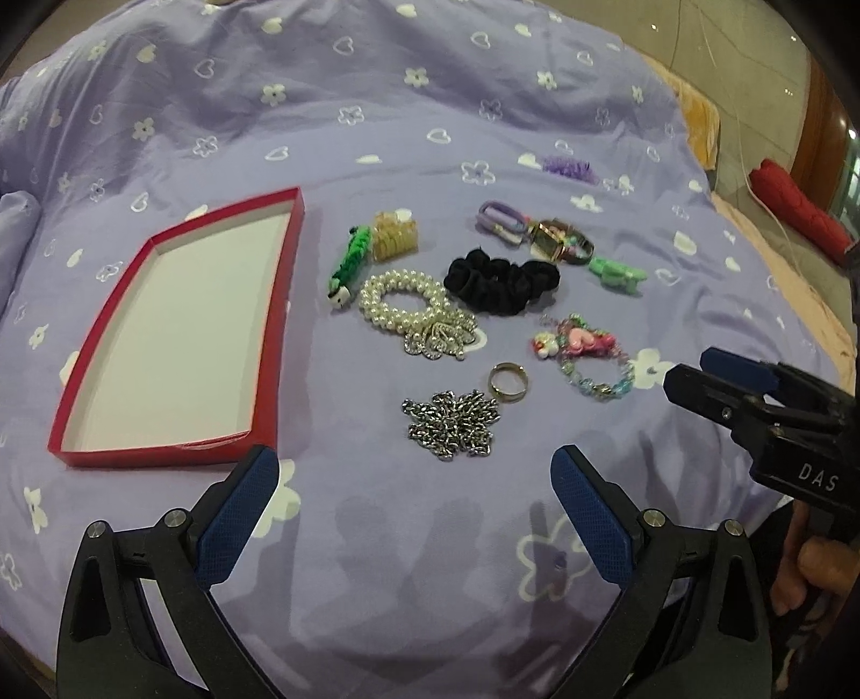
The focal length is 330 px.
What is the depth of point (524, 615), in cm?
10.6
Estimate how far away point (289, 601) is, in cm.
10.4
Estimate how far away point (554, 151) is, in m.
0.464
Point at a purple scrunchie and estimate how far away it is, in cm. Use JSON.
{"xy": [569, 168], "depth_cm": 37.0}
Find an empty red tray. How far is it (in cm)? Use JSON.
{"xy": [280, 300], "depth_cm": 21.6}
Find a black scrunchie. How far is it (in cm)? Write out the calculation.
Pixel: (499, 283)
Endpoints: (447, 273), (542, 294)
Size in pixels = √((542 − 447)² + (294 − 273)²) = 97 px
True size ≈ 7.1 cm
Distance from the camera = focal length × true size ÷ size in pixels = 330 × 7.1 ÷ 97 = 24.2 cm
